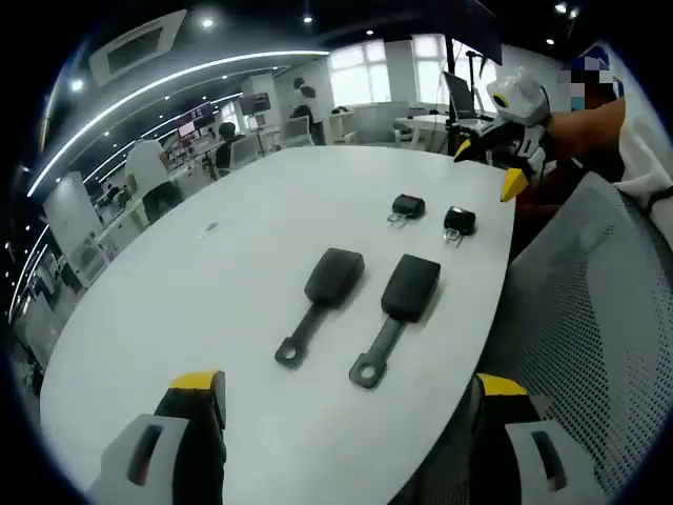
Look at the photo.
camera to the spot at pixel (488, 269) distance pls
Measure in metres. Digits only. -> 0.247
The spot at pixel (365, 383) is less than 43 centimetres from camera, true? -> yes
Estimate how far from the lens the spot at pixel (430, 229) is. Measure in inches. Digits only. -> 12.4
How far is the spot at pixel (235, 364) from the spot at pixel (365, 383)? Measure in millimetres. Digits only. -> 134
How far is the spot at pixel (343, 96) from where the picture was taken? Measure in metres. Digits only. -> 3.140
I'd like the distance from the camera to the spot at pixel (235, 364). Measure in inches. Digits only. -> 7.8
